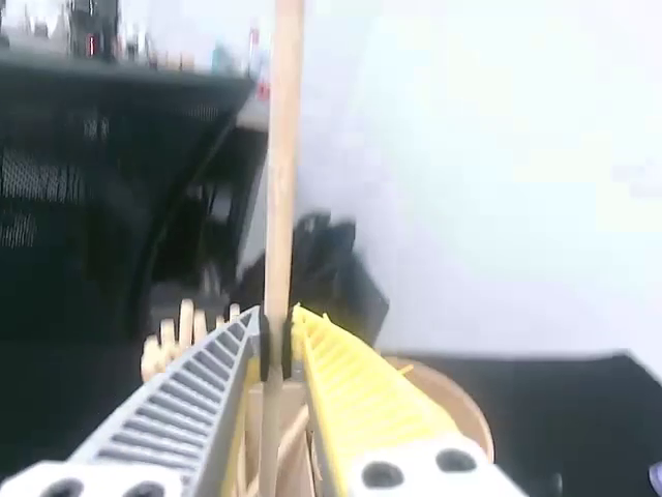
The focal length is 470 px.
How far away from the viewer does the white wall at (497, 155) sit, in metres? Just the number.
0.682
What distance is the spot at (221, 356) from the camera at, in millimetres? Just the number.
111
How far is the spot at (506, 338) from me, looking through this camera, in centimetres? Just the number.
70.8
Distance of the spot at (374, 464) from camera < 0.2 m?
yes
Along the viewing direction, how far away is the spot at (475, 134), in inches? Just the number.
27.6
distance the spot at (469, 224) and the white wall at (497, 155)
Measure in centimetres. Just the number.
11.1
